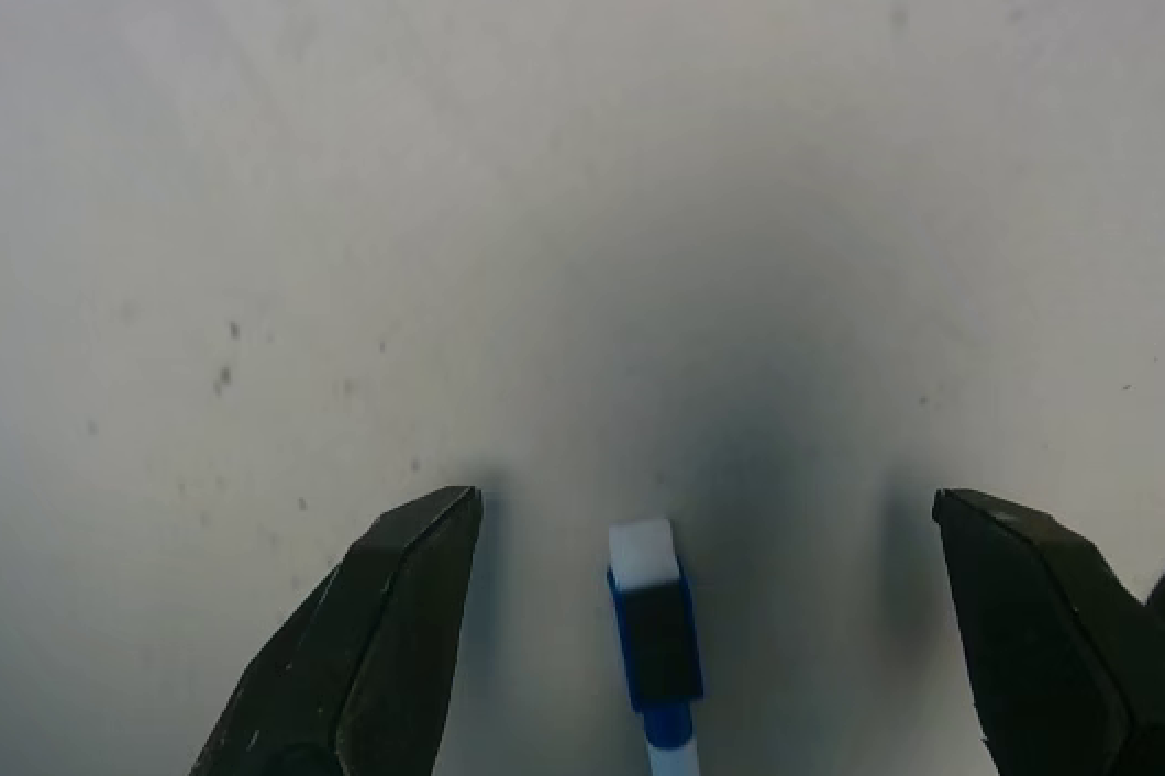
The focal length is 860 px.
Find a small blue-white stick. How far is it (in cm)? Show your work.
Location: (649, 585)
Edge pixels: (629, 690), (700, 677)
Size in pixels = √((700 - 629)² + (690 - 677)²) = 72 px
Physical size ≈ 1.3 cm
Depth = focal length × physical size / size in pixels = 860 × 1.3 / 72 = 15.5 cm
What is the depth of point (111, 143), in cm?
12.3
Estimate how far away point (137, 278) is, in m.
0.129
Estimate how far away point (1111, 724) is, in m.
0.079
